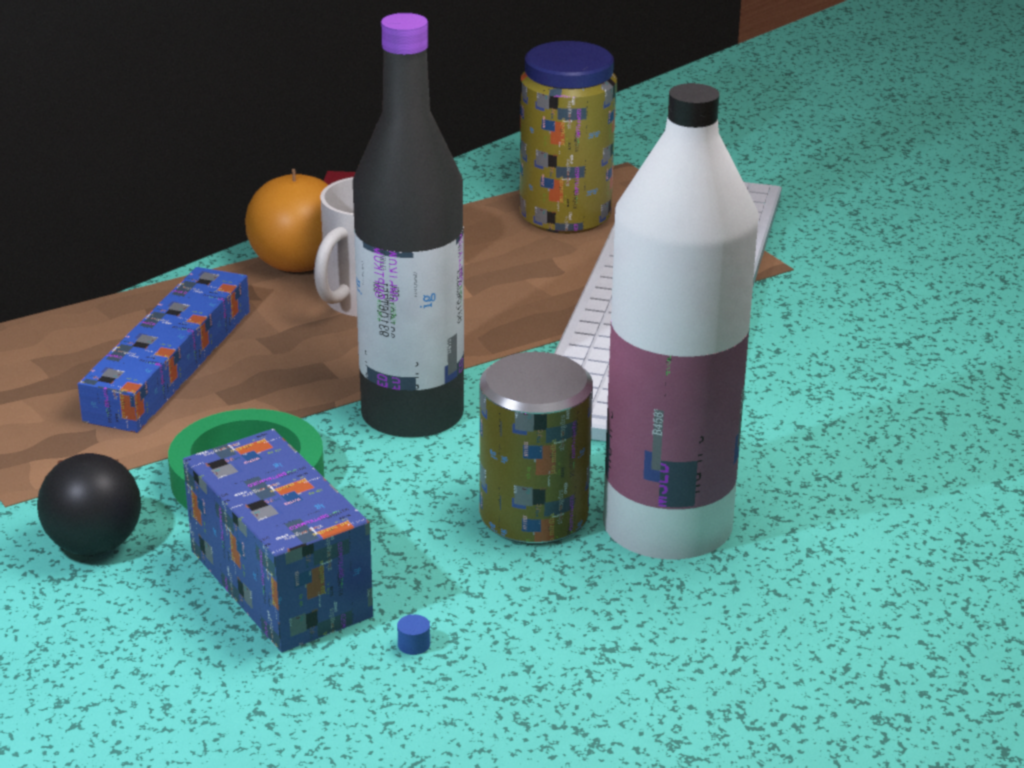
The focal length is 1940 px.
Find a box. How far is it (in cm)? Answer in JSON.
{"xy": [163, 350], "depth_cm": 143.6}
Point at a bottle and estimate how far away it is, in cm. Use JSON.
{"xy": [679, 339], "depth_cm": 119.3}
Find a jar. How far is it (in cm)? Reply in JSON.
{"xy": [567, 136], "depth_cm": 162.7}
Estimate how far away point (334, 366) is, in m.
1.49
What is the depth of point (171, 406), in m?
1.43
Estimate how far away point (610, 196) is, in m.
1.69
